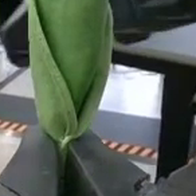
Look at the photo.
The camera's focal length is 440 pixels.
Input: What's the straight distance from pixel (86, 3) over to pixel (171, 91)? Give it in mm.
Output: I'd say 926 millimetres.
Input: What's the distance between pixel (138, 96) and pixel (113, 122)? Give it in mm.
Output: 450 millimetres or so.
Input: Can you measure pixel (71, 183) to pixel (14, 130)? Give it in mm.
Output: It's about 2565 millimetres.
Input: Can you tell how far pixel (71, 183) is from the camera? Give it in mm.
Output: Maybe 91 millimetres.
